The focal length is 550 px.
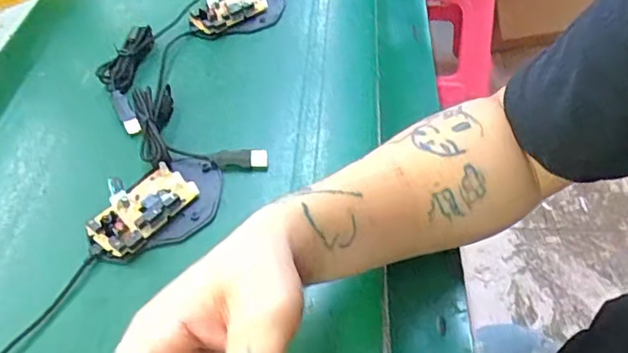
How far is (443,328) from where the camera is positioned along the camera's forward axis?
13.80 inches

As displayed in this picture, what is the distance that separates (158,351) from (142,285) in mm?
184

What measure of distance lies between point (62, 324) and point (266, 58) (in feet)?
1.041

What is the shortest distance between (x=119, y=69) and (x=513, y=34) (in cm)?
142.4

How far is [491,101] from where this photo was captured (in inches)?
14.79

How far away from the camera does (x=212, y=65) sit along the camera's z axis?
0.569 meters

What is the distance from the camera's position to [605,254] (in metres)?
1.251

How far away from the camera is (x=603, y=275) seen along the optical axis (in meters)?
1.236

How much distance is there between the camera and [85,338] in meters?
0.369

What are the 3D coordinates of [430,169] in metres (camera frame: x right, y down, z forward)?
(0.071, -0.004, 0.335)

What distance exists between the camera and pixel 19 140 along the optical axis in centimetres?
50.0

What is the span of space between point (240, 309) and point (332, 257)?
8.5cm

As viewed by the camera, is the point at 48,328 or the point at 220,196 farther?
the point at 220,196

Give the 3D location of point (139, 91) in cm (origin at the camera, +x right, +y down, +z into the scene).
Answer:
(-16.2, -7.9, 51.2)

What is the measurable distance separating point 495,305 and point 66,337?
99.4 centimetres

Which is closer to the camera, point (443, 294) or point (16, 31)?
point (443, 294)

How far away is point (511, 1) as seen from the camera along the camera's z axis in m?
1.607

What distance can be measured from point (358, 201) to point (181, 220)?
0.559ft

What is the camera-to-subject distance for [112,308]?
380 millimetres

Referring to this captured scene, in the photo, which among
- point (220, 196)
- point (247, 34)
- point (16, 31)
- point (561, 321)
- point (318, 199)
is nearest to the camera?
point (318, 199)

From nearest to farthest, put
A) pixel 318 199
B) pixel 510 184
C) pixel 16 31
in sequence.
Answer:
pixel 318 199 → pixel 510 184 → pixel 16 31

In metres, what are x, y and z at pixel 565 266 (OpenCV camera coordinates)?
(0.568, 0.202, 1.242)

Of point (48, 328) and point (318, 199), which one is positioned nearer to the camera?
point (318, 199)
